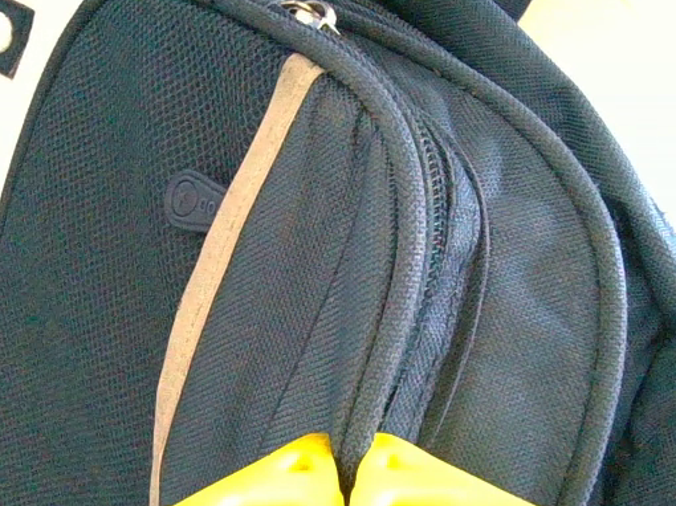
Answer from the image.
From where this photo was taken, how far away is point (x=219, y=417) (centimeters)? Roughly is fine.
Maybe 12 cm.

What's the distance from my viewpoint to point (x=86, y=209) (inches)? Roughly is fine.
It's roughly 6 in from the lens.

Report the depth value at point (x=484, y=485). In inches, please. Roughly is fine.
Maybe 3 in.

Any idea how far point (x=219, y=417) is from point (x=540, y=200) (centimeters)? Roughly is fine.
Around 9 cm, point to point.

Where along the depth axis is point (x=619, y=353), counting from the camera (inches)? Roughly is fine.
4 in.

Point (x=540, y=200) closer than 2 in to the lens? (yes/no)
no

